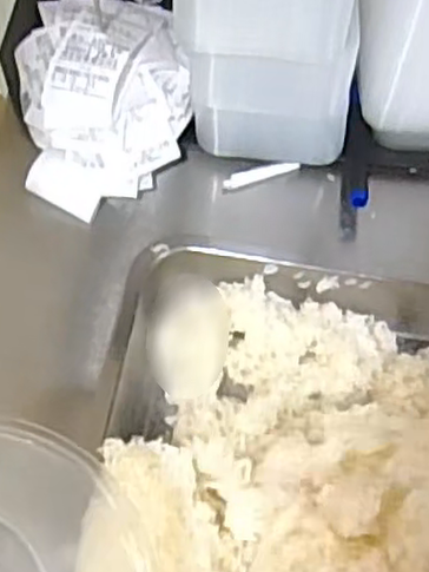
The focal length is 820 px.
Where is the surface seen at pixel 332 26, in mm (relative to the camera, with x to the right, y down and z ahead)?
(77, -169, 522)

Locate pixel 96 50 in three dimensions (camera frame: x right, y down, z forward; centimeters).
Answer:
(-8.8, -17.5, 60.3)

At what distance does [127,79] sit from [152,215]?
108mm

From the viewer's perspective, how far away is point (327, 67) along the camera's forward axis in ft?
1.83

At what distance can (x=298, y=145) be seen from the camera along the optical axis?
0.63 metres

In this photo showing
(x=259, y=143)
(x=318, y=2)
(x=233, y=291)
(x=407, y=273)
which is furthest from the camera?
(x=407, y=273)

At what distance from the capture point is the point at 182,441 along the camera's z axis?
0.51m

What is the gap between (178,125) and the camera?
628 mm

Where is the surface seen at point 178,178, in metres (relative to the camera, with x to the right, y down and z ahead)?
(-0.028, -0.085, 0.650)

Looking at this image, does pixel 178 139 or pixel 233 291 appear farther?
pixel 178 139

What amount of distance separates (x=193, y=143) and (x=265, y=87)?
0.294 feet

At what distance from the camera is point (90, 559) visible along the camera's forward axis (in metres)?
0.47

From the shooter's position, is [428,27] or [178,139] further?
[178,139]

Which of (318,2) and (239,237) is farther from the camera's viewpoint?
(239,237)

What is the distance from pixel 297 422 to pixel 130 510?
0.391 feet

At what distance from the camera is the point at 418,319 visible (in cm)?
59.5

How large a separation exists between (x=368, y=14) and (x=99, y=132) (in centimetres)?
22.1

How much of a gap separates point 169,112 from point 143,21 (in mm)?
83

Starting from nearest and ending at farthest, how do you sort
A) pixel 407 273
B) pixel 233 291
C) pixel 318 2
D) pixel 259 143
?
1. pixel 318 2
2. pixel 233 291
3. pixel 259 143
4. pixel 407 273

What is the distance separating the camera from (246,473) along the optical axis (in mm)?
493

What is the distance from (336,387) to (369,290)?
80mm

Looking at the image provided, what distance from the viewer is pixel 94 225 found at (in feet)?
2.08

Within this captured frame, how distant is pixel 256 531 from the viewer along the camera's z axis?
0.48 metres
